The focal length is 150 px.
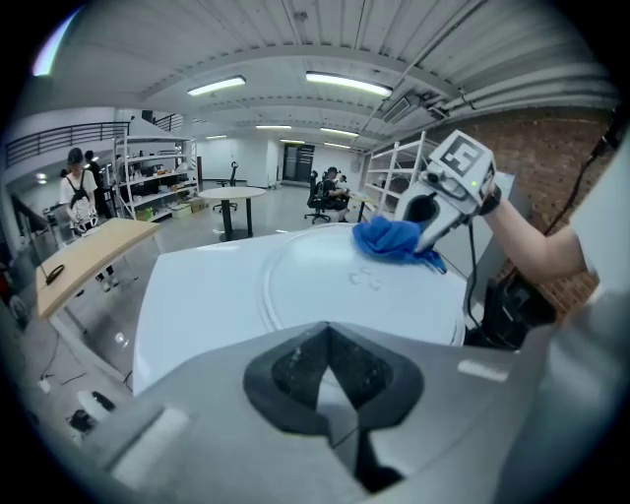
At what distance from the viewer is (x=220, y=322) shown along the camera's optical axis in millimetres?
117

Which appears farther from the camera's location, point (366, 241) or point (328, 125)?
point (328, 125)

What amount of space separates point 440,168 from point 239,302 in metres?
0.298

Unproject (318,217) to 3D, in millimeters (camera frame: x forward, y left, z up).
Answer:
(3470, 38, 770)

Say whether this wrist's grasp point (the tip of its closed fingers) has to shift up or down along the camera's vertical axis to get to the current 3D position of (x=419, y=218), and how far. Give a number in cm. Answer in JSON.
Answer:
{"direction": "up", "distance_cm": 10.8}

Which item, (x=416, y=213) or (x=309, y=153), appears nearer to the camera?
(x=416, y=213)

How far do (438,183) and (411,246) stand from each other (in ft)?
0.332

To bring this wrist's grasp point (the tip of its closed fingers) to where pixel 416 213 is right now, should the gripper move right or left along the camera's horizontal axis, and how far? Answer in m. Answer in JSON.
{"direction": "right", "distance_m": 0.158}

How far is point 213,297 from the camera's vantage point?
13.2cm

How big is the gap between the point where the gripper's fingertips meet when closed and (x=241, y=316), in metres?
0.084

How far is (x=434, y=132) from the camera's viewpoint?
1.802m

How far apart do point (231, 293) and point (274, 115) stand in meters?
5.469

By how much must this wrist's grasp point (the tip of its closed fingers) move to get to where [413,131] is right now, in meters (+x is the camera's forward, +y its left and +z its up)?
(2.232, -2.010, 2.594)

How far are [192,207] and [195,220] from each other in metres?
0.669

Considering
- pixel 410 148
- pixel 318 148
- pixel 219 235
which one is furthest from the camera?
pixel 318 148

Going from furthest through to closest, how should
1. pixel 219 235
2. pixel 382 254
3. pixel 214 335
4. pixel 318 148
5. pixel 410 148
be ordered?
pixel 318 148 → pixel 219 235 → pixel 410 148 → pixel 382 254 → pixel 214 335

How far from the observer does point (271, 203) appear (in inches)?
156.04

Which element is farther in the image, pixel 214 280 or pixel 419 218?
pixel 419 218

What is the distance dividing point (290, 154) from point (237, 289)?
6262 millimetres

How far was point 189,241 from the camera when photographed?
190.5 cm

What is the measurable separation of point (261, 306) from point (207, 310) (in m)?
0.059

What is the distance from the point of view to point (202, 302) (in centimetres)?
12.6

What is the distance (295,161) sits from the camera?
5196mm

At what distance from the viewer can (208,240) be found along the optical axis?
202.1 cm

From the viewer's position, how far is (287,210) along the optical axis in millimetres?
3642

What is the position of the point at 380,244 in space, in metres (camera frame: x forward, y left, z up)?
(0.204, -0.087, 0.007)

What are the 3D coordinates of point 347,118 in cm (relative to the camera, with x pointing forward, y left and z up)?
(326.3, -77.3, 363.3)
